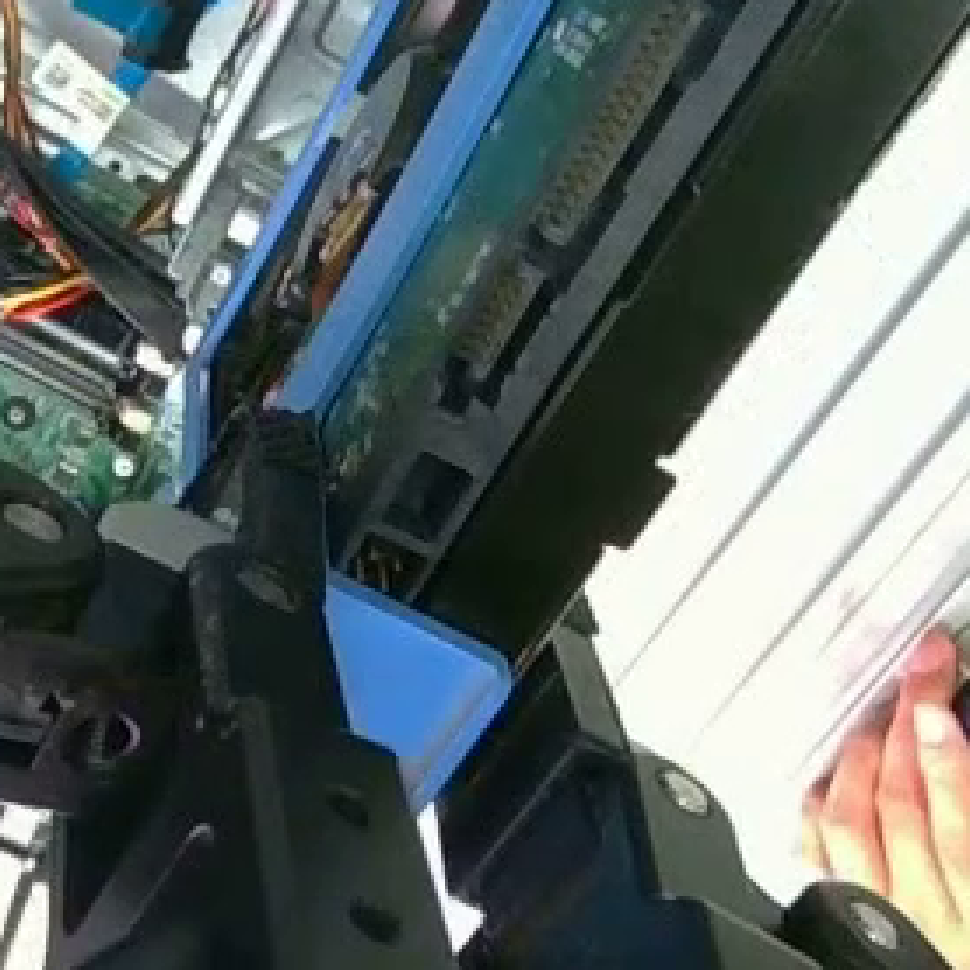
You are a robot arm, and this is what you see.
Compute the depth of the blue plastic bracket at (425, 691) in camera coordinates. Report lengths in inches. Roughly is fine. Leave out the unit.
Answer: 5
